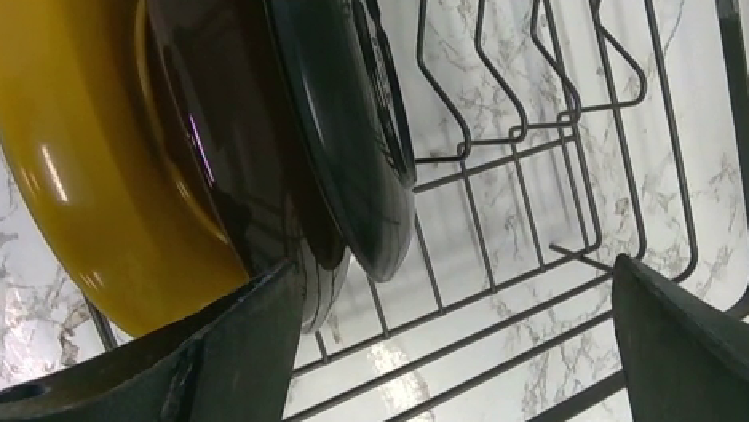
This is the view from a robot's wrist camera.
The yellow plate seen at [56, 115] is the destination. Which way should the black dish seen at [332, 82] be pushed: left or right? left
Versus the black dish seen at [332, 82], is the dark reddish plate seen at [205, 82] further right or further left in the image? left
